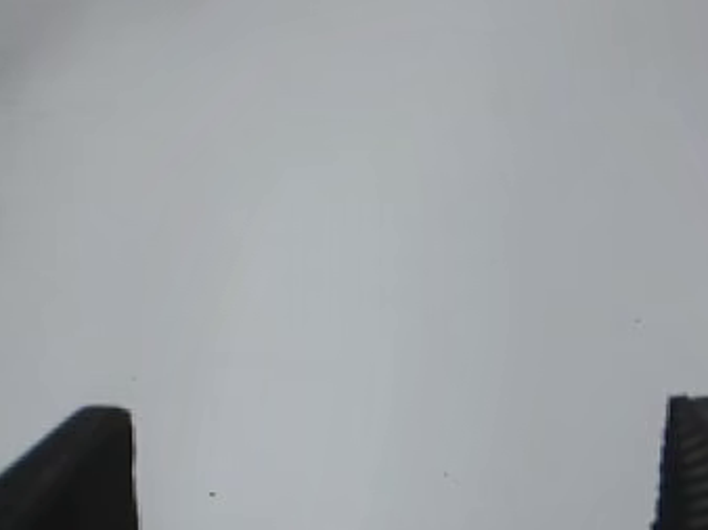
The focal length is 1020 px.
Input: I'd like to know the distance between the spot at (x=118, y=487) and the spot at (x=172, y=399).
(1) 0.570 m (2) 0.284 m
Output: (2) 0.284 m
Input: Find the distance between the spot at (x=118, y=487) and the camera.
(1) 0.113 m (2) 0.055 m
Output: (1) 0.113 m
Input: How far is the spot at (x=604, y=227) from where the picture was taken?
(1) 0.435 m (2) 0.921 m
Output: (1) 0.435 m
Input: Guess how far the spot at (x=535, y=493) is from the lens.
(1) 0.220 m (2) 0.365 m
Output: (2) 0.365 m
